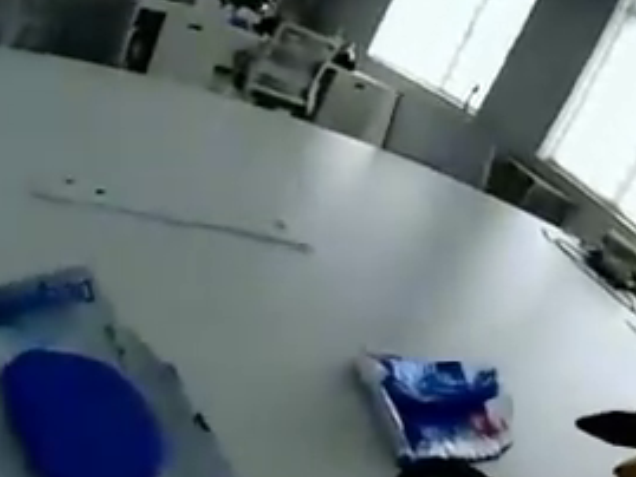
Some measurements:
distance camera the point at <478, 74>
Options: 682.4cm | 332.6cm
332.6cm
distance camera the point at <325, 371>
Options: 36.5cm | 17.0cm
36.5cm
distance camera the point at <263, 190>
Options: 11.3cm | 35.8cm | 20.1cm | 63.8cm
63.8cm
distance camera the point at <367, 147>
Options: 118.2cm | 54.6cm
118.2cm
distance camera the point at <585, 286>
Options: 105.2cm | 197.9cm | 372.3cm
105.2cm
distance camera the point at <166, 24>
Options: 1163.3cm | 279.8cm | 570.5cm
279.8cm
